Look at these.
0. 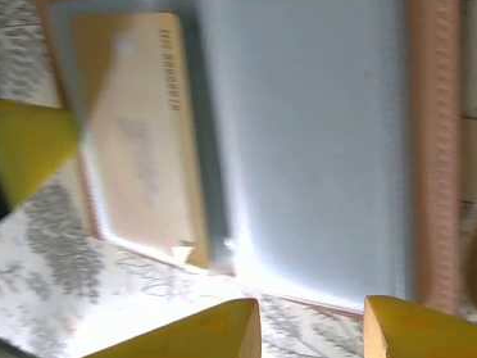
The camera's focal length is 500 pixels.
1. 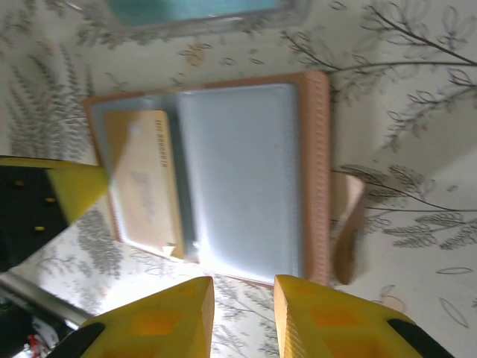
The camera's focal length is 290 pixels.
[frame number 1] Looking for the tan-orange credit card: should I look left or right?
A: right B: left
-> B: left
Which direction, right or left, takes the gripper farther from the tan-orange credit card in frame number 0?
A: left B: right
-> B: right
